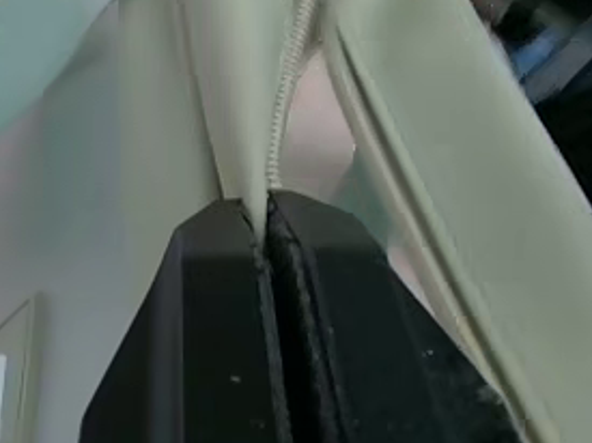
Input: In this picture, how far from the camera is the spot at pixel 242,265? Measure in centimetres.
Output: It's 7.5 cm away.
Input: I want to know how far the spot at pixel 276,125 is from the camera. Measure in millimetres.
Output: Somewhere near 103 mm.
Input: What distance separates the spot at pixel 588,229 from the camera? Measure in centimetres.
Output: Somewhere near 11.8 cm.
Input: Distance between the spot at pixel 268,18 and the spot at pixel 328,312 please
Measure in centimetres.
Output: I get 5.9 cm.
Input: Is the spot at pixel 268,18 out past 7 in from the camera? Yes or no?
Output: no
